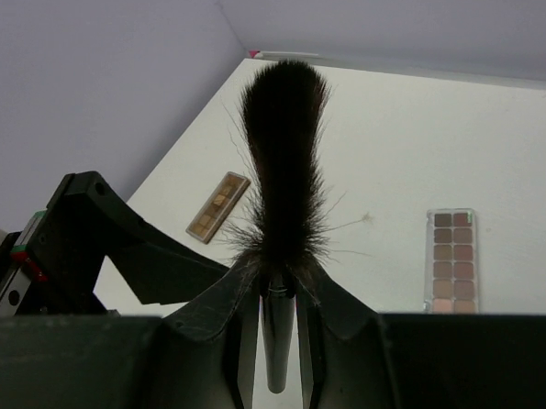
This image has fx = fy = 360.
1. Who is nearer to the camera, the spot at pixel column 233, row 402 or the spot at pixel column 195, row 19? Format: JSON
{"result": "spot at pixel column 233, row 402"}
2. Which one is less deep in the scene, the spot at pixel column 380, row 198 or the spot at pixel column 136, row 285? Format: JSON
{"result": "spot at pixel column 136, row 285"}
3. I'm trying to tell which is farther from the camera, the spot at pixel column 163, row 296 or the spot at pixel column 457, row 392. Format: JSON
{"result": "spot at pixel column 163, row 296"}
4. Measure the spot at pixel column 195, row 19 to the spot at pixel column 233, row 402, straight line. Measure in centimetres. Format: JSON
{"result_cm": 82.8}
